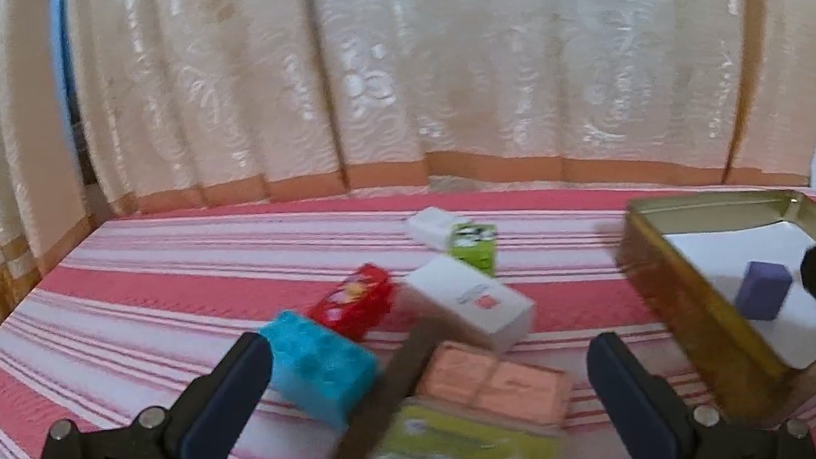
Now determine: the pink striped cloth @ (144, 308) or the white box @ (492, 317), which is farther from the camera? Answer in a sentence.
Of the pink striped cloth @ (144, 308) and the white box @ (492, 317), the camera is farther from the pink striped cloth.

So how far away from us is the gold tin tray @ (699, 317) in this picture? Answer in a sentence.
The camera is separated from the gold tin tray @ (699, 317) by 0.178 m.

